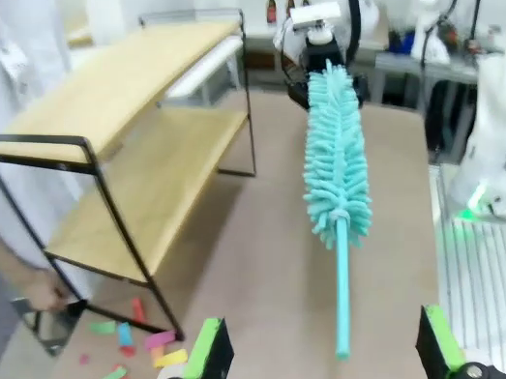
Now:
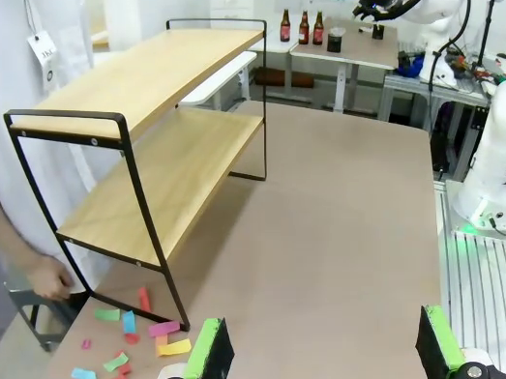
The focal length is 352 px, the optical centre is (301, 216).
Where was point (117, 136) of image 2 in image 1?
[84, 161]
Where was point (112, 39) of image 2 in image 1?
[95, 32]
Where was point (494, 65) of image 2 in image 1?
[487, 39]
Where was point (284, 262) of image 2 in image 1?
[277, 263]
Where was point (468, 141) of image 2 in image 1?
[464, 119]
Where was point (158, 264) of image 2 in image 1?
[144, 280]
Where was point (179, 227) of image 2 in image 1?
[163, 240]
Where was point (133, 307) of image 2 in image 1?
[128, 318]
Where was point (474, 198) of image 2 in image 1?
[471, 184]
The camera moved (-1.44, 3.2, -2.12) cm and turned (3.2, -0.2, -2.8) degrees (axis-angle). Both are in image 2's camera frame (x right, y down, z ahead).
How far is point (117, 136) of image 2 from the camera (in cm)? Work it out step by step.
Same point in image 1: (84, 161)
Lens distortion: too large to triangulate
Depth ≈ 28.1 cm
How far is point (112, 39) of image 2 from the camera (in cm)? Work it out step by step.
Same point in image 1: (95, 32)
Lens distortion: too large to triangulate
Depth ≈ 167.8 cm
